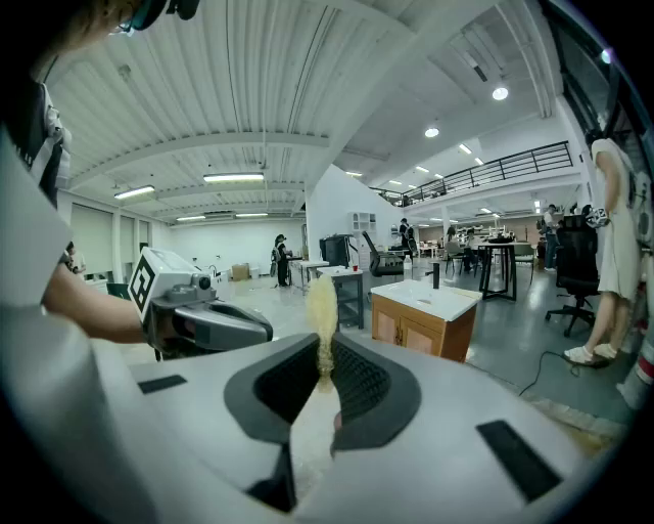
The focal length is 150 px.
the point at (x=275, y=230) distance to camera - 5.84m
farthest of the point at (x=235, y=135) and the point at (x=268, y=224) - the point at (x=268, y=224)
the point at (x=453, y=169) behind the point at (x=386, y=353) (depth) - 4.78m
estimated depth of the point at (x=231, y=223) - 5.29m
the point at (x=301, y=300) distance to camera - 3.35m
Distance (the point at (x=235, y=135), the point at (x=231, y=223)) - 4.29m
